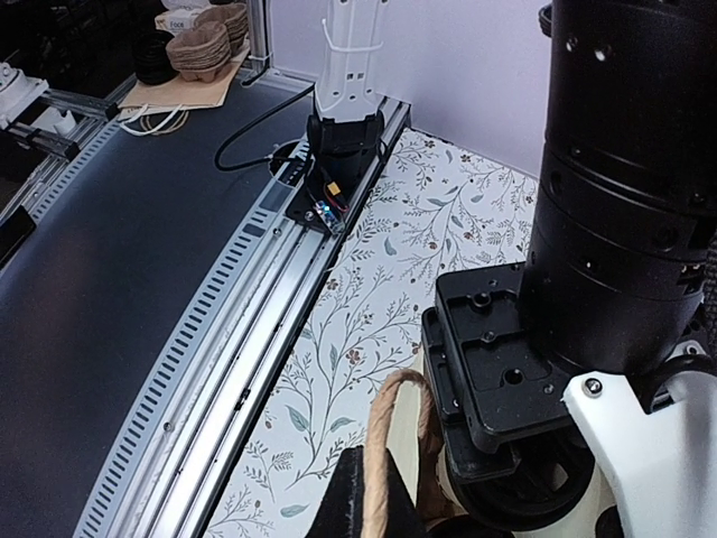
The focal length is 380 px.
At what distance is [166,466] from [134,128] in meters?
0.544

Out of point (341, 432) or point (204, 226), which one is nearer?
point (341, 432)

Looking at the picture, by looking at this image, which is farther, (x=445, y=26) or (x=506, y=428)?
(x=445, y=26)

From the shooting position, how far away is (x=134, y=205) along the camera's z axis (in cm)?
48.9

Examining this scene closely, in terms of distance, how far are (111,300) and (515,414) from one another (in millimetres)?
487

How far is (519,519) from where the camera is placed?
150 millimetres

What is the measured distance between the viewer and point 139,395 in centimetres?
36.8

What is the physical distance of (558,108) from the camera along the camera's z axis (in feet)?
0.240

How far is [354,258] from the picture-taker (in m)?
0.481

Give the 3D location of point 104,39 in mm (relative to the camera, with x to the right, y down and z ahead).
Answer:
(-1924, -1707, 2073)

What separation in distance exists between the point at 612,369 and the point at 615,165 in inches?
2.23

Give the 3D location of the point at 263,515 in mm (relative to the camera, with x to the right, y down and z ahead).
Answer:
(-99, 254, 326)

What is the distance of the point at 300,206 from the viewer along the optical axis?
1.642 feet

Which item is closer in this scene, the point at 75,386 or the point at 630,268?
the point at 630,268

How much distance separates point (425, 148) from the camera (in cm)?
59.2

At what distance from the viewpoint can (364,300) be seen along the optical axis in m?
0.454

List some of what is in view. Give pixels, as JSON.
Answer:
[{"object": "rope handle", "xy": [385, 415]}]

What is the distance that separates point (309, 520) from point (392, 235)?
35.9cm
